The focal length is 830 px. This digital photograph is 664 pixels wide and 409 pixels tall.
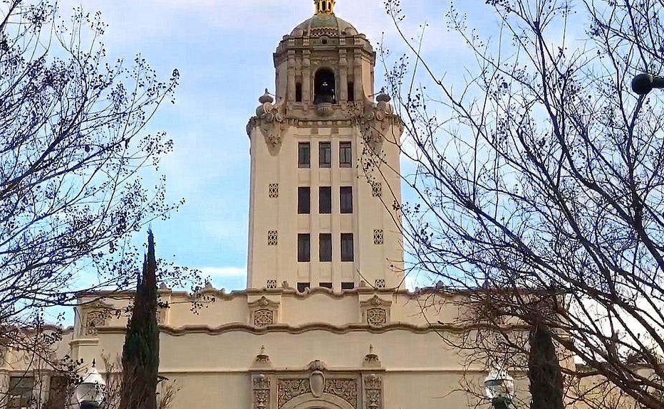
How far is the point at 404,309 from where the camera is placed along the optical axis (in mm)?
29651

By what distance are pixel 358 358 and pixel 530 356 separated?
1708 centimetres

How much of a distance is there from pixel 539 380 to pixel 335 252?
21100 mm

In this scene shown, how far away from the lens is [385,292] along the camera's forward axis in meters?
29.3

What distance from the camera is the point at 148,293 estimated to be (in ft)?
69.8

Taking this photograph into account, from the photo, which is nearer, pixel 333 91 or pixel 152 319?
pixel 152 319

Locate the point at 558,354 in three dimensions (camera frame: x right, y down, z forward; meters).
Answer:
(4.34, 2.88, 16.02)

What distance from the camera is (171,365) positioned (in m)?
26.2

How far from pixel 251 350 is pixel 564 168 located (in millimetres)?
19282

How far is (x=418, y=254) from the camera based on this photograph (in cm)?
920

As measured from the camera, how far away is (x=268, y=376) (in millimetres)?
26038

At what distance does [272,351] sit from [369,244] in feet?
26.4

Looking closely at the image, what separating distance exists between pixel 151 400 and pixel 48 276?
11.7 meters

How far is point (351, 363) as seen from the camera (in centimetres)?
2638

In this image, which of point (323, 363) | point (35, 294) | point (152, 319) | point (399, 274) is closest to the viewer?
point (35, 294)

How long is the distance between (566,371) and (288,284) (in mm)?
22703

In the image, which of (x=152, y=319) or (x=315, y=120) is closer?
(x=152, y=319)

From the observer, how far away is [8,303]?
8382 millimetres

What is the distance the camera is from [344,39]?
38.1 metres

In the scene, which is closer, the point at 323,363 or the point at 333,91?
the point at 323,363

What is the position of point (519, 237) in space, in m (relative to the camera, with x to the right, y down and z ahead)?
(2.01, 0.35, 8.94)

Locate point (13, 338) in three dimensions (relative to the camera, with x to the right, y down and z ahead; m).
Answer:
(-3.41, 1.43, 8.91)

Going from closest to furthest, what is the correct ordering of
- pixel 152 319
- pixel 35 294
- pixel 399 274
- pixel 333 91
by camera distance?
pixel 35 294 → pixel 152 319 → pixel 399 274 → pixel 333 91
